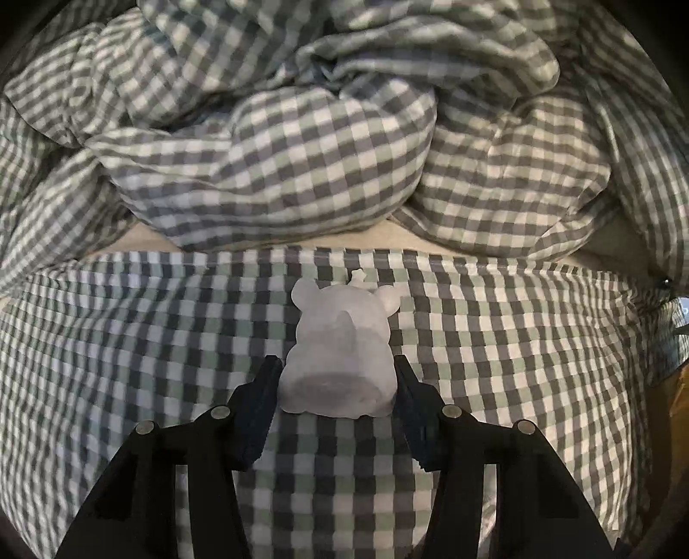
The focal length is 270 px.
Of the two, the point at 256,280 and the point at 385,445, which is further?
the point at 256,280

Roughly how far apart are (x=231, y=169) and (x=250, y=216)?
0.034 metres

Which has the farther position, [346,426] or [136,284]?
[136,284]

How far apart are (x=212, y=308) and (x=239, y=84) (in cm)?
14.6

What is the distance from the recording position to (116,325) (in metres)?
0.133

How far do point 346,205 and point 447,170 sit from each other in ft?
0.256

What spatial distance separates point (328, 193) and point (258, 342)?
9.4 cm

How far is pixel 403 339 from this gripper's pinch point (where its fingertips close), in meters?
0.041

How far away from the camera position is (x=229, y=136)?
5.64 inches

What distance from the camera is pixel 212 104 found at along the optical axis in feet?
0.444

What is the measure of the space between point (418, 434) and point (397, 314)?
85mm

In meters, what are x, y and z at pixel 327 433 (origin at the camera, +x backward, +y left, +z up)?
(-0.116, 0.003, -0.067)

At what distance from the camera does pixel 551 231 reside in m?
0.157

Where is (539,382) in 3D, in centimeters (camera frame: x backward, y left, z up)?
(-12.6, -13.1, -5.7)

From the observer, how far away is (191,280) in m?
0.156

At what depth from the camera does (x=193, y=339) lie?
0.135m

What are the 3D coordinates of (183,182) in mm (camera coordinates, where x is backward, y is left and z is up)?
(-137, 95, 70)

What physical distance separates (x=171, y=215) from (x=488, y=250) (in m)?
0.226

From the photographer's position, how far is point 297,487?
0.098 m

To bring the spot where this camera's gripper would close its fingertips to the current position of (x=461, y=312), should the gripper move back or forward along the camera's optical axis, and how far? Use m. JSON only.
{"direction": "forward", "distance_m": 0.022}

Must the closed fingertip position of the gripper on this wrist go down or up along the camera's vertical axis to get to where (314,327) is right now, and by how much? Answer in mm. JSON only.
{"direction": "up", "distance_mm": 22}

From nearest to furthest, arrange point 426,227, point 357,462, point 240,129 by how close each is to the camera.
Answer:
point 357,462 < point 240,129 < point 426,227

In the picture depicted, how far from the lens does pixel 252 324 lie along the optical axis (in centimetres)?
14.3

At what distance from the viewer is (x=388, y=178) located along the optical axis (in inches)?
5.95

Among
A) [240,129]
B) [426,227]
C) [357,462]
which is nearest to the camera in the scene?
[357,462]

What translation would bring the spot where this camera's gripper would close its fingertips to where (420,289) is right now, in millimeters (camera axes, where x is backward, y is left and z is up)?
(-27, -53, 38)

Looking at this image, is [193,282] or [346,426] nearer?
[346,426]
